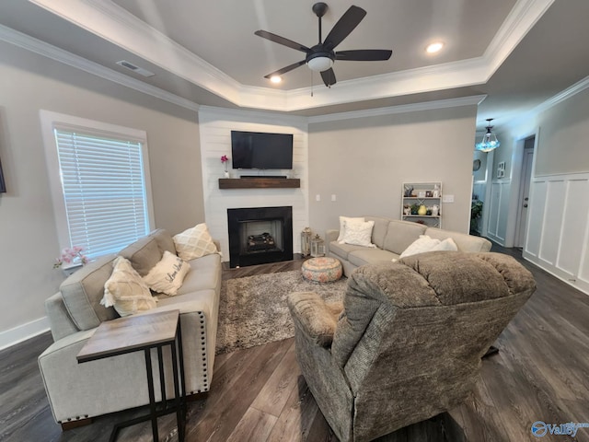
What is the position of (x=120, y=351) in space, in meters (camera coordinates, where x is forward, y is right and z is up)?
(1.12, -0.81, -0.61)

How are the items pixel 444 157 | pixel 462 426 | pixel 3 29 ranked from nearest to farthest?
pixel 462 426
pixel 3 29
pixel 444 157

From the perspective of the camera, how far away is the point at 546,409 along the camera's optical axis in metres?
1.50

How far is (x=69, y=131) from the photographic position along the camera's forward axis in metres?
2.47

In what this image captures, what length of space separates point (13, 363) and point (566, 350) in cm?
457

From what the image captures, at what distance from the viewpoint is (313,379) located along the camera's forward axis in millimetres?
1459

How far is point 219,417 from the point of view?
1.48 m

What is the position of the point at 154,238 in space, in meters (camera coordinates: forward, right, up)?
(2.55, -1.49, -0.19)

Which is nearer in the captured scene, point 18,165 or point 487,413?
point 487,413

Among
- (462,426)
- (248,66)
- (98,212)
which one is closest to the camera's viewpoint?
(462,426)

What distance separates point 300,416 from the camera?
148 cm

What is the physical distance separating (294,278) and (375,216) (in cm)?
180

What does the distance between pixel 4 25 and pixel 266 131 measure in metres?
3.15

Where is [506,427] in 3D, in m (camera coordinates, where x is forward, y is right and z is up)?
(1.39, 1.23, -1.20)

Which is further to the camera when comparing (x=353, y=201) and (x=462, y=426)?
(x=353, y=201)

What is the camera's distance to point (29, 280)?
2.27 m

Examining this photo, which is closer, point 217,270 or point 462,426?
point 462,426

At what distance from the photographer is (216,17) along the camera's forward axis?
2.35 m

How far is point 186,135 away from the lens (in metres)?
3.86

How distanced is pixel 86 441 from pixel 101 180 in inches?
97.6

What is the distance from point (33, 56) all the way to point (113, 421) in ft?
10.2

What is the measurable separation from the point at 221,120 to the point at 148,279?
3.10m

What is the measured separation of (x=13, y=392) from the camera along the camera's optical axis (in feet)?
5.45
